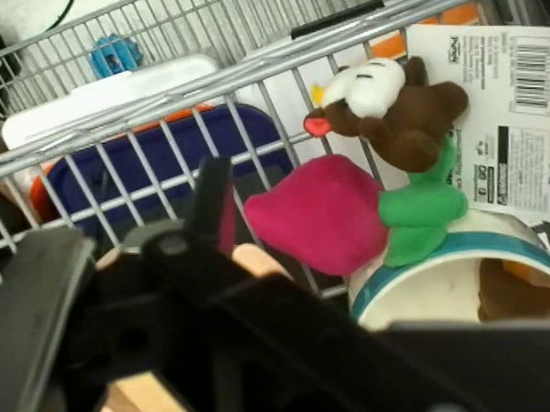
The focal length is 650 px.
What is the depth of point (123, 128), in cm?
37.3
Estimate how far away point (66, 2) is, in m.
1.085
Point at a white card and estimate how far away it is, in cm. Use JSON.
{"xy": [505, 59], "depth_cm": 31.5}
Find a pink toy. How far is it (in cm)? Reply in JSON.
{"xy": [315, 219], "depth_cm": 33.8}
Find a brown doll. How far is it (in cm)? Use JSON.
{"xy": [382, 106], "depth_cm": 32.1}
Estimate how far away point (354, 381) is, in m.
0.074
